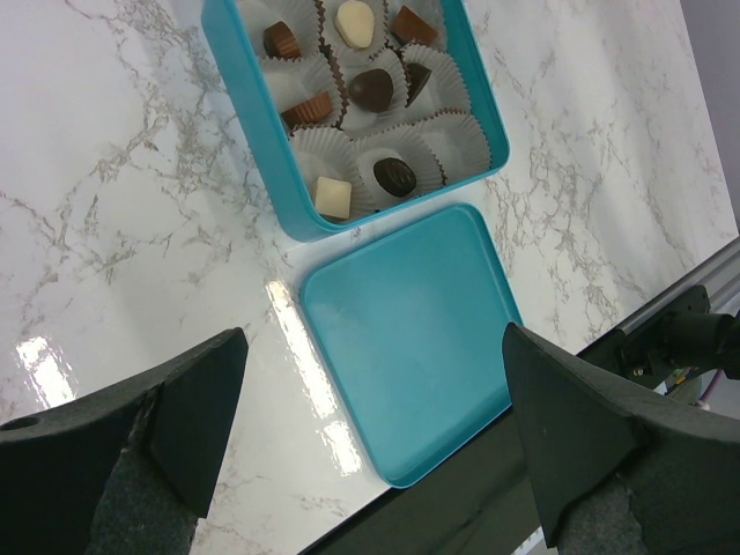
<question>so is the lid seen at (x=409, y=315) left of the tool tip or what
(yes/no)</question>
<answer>No</answer>
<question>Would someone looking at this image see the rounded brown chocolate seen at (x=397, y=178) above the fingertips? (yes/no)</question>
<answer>Yes</answer>
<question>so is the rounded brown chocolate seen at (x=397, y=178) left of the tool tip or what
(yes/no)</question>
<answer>No</answer>
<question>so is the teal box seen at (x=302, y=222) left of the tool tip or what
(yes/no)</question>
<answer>Yes</answer>
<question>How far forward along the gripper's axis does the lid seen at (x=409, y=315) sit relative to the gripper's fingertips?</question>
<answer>137 mm</answer>
